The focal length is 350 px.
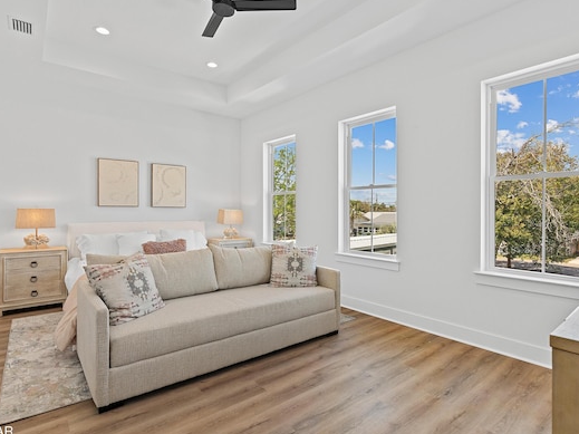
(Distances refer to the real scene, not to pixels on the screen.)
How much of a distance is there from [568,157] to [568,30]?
0.90 m

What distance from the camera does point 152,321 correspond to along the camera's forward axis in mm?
2316

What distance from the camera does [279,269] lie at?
340cm

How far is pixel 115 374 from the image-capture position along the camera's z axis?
2.07 meters

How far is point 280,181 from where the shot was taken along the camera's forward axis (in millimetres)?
5524

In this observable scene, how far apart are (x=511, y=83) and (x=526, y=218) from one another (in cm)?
112

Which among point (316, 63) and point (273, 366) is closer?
point (273, 366)

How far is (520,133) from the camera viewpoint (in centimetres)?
290

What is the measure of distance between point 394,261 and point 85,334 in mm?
2807

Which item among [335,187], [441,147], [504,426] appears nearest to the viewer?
[504,426]

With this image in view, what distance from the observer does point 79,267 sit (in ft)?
13.1

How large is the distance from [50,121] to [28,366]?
317 cm

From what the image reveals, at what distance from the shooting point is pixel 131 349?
214 cm

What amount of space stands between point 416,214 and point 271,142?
2.79 metres

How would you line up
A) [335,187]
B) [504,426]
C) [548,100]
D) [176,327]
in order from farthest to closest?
[335,187] > [548,100] > [176,327] > [504,426]

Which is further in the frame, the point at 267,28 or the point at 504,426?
the point at 267,28

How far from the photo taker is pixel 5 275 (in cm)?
383

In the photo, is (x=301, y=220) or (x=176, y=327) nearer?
(x=176, y=327)

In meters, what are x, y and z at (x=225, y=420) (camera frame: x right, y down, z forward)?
(-0.35, 1.13, 1.98)

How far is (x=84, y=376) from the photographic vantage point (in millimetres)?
2451

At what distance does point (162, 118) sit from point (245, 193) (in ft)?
5.75

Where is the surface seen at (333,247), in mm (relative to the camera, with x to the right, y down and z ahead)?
(545, 377, 4439)

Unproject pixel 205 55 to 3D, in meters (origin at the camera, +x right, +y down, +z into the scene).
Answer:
(-1.01, -1.96, 4.28)
